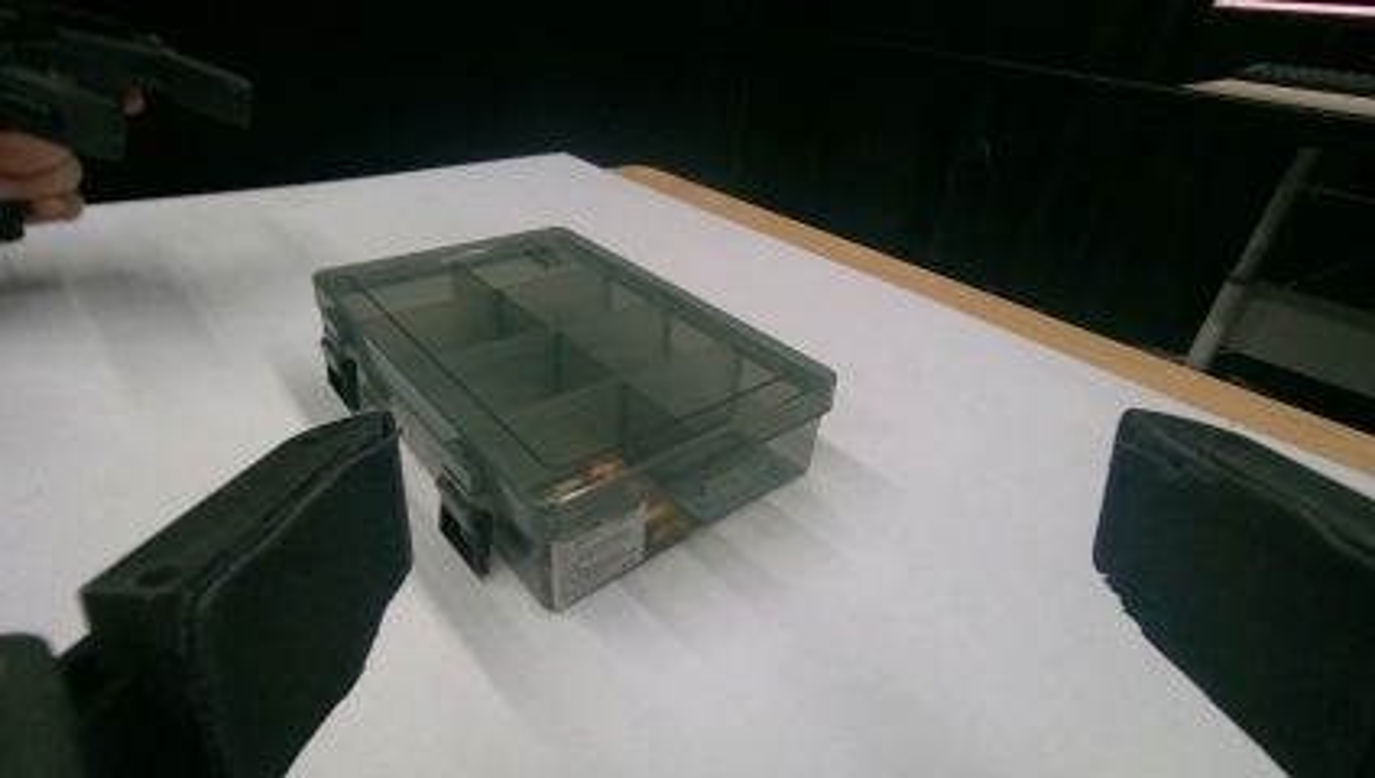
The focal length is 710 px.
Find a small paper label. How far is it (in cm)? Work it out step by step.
Pixel: (604, 552)
Edges: (552, 578), (642, 533)
Apparent span = sqrt((642 - 552)**2 + (578 - 533)**2) = 101 px
Physical span ~ 3.3 cm
Depth = focal length * physical span / apparent span = 710 * 3.3 / 101 = 23.2 cm
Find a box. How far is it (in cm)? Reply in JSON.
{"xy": [604, 413], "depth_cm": 24.8}
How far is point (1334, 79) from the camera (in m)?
1.136
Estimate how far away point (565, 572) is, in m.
0.214
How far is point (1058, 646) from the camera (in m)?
0.226
